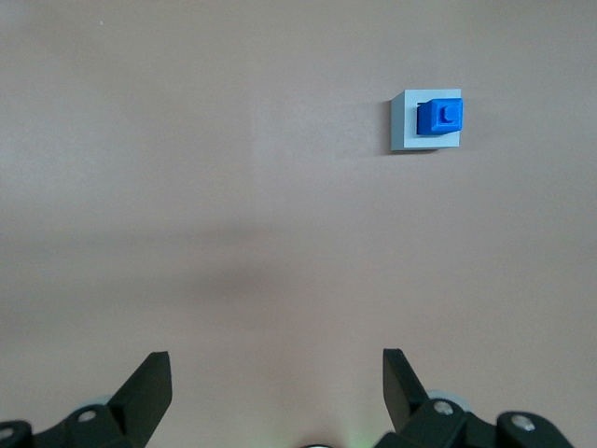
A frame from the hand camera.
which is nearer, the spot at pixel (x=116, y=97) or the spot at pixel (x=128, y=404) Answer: The spot at pixel (x=128, y=404)
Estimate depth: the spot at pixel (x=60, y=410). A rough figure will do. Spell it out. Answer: Seventy centimetres
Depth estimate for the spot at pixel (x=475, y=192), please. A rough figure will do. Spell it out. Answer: Sixty-seven centimetres
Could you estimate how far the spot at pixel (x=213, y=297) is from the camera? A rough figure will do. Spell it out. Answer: Sixty-seven centimetres
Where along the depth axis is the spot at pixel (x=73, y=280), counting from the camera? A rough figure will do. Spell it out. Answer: Sixty-six centimetres
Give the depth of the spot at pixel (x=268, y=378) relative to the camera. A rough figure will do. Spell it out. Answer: Seventy centimetres
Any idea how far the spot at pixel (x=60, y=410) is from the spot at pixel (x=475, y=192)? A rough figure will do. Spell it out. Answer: Ninety centimetres
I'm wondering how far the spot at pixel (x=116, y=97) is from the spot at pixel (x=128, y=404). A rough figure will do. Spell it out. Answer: Sixty-five centimetres
